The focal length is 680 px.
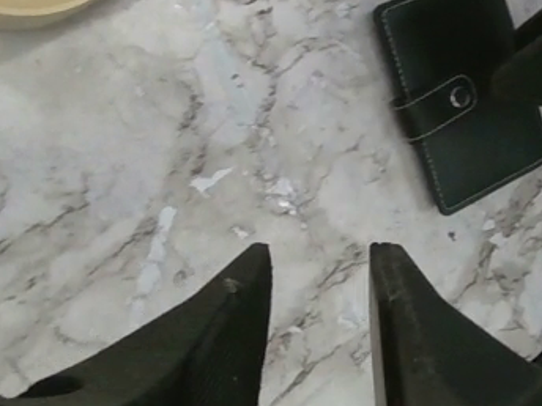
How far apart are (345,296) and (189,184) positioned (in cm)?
9.0

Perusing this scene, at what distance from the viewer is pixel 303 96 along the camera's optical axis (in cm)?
29.7

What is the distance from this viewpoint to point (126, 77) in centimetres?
26.5

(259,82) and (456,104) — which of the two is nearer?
(259,82)

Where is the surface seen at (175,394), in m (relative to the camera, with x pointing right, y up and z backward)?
(-0.009, -0.020, -0.073)

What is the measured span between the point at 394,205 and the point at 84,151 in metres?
0.142

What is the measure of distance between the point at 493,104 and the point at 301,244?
0.380 feet

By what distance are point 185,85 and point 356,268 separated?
113 mm

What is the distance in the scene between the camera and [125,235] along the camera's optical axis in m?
0.270

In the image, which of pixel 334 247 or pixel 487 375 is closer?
pixel 487 375

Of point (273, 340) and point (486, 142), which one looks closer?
point (273, 340)

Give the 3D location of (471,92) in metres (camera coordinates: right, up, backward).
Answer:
(0.095, 0.052, -0.312)

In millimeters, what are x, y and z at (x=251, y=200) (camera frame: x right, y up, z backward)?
(-7, 1, -290)

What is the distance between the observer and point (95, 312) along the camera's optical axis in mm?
267

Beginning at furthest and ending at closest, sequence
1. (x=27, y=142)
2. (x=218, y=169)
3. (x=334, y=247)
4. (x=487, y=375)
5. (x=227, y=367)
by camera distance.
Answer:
1. (x=334, y=247)
2. (x=218, y=169)
3. (x=27, y=142)
4. (x=227, y=367)
5. (x=487, y=375)

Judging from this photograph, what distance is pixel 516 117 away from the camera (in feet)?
1.067

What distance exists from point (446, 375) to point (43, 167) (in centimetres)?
20.9

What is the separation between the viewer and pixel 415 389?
7.2 centimetres

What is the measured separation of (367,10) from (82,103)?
0.134 metres

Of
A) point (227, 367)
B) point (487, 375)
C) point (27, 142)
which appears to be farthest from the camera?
point (27, 142)

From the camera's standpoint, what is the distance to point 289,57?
29.3 centimetres

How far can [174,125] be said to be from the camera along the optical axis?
0.900 feet

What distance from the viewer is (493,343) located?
88 millimetres
